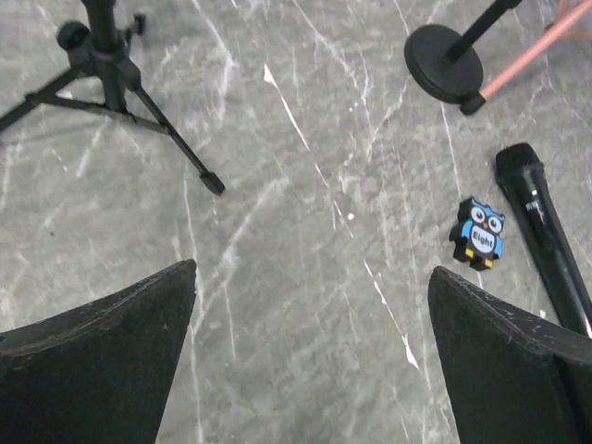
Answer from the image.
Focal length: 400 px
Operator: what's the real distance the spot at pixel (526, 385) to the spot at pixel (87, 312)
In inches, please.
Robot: Around 3.8 in, point to point.
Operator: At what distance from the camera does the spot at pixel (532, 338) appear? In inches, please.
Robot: About 3.0 in from the camera.
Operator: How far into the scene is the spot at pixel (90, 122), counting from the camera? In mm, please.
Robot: Roughly 336 mm from the viewpoint.
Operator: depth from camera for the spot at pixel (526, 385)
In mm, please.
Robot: Maybe 72 mm.
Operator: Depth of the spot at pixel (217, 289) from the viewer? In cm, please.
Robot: Roughly 32.2 cm from the viewpoint.
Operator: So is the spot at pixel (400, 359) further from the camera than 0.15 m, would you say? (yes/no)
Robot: yes
